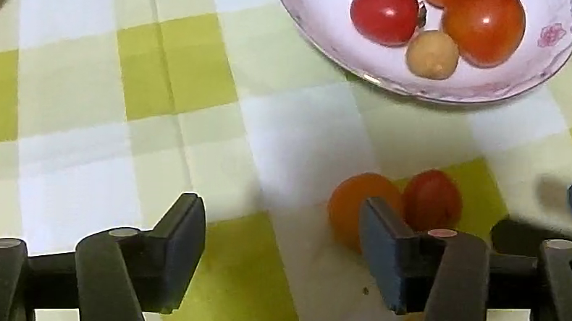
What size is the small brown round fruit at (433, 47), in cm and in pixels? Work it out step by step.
True size ≈ 2.3 cm
Endpoints: (426, 77), (438, 31)
Size in the image = √((438 - 426)² + (77 - 31)²) = 48 px
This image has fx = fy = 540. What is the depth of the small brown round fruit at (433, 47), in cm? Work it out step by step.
Distance from the camera = focal length · true size / size in the image = 540 · 2.3 / 48 = 25.9 cm
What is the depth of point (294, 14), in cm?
24.8
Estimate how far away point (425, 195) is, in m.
0.219
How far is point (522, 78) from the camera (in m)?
0.248
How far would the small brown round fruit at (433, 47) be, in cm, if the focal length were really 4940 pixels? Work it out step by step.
Distance from the camera = focal length · true size / size in the image = 4940 · 2.3 / 48 = 236.7 cm
